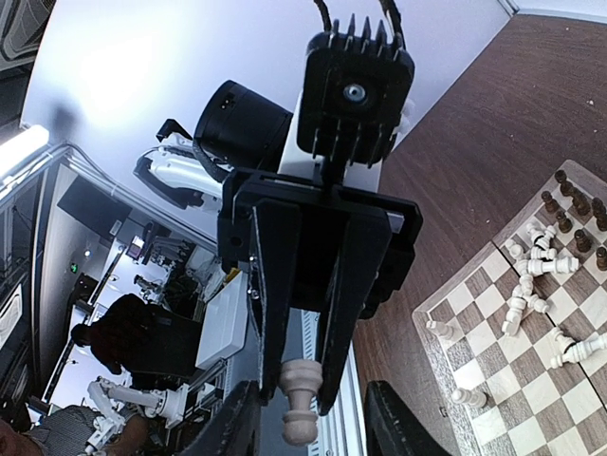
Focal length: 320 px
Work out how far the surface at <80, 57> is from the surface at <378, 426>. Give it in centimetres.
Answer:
Approximately 90.4 cm.
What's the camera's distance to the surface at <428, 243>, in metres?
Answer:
It's roughly 0.482 m from the lens.
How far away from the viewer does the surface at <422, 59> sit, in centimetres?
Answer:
64.0 cm, roughly.
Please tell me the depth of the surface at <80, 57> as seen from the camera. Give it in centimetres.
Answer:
Roughly 58.2 cm from the viewpoint.
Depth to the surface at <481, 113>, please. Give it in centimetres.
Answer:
Depth: 50.7 cm.
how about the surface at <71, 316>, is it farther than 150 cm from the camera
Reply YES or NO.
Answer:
YES.
